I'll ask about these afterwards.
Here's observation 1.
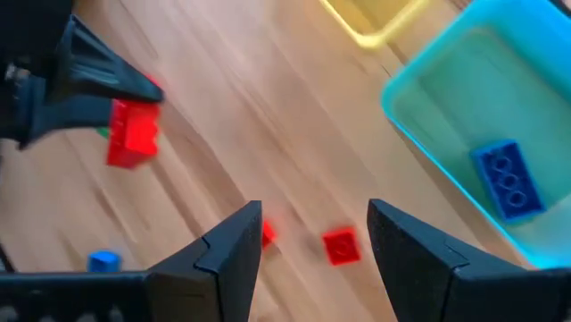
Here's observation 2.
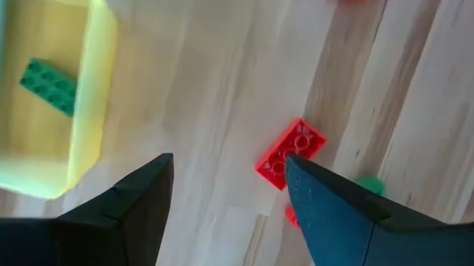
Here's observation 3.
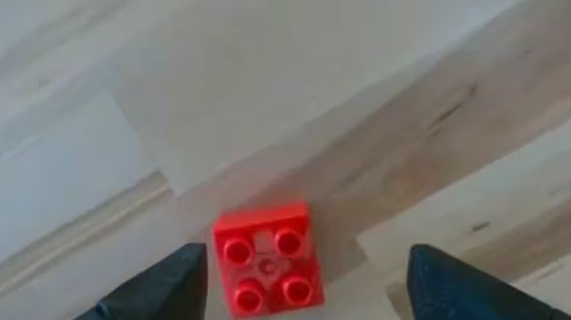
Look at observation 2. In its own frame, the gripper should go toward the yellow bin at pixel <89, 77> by 11.2 cm to the left and 1.3 cm up.
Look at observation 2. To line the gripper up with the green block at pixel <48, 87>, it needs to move 17.1 cm to the left.
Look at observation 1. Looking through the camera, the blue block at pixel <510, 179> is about 25.1 cm away.
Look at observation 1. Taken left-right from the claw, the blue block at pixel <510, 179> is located 18.0 cm to the right.
